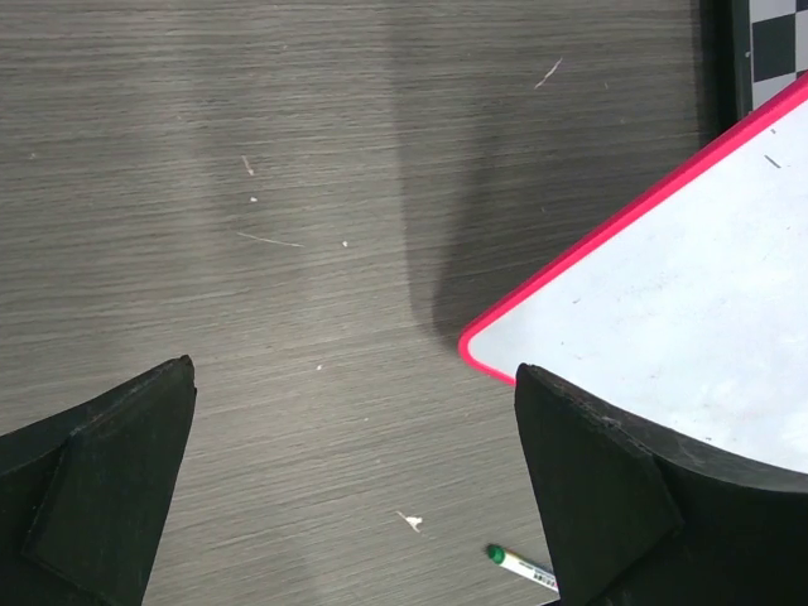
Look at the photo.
**Question:** Euclidean distance, fingertips → the marker @ [501, 556]?
[a] 11.5 inches
[b] 5.7 inches
**Answer:** a

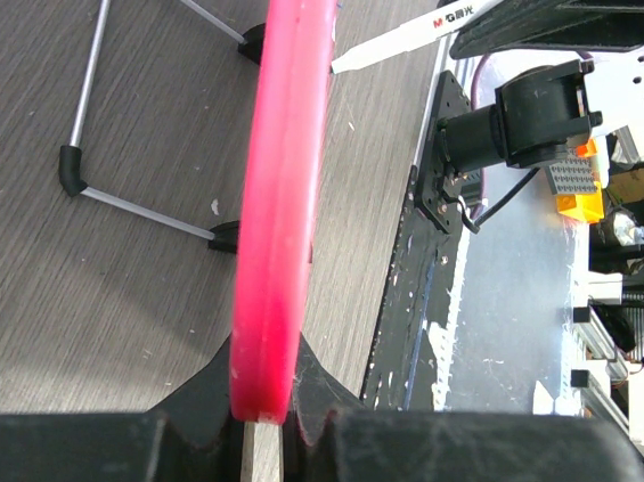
**Question:** Euclidean distance, fingertips → the marker @ [422, 31]?
[a] 10.3 inches
[b] 5.1 inches
**Answer:** b

